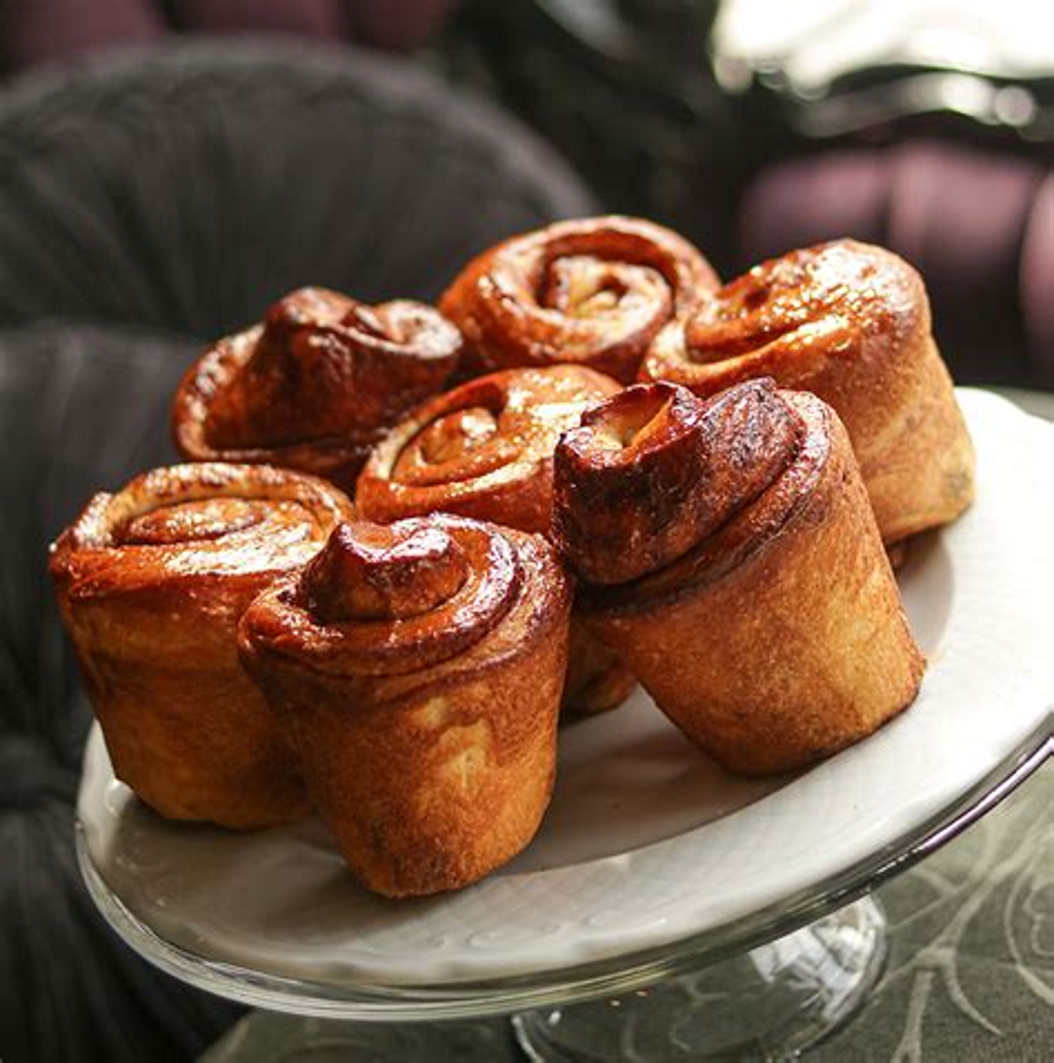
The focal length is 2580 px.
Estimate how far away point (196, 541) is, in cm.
59.5
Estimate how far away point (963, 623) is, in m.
0.58
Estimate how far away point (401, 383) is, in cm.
65.4
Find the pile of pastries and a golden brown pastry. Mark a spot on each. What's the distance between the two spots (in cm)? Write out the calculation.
Pile of pastries: at (519, 537), depth ≈ 55.8 cm
Golden brown pastry: at (737, 568), depth ≈ 53.7 cm
Difference across the image ≈ 4.6 cm
Depth difference = 55.8 - 53.7 = 2.1 cm
Distance = √(difference across the image² + depth difference²) = √(4.6² + 2.1²) = 5.1 cm
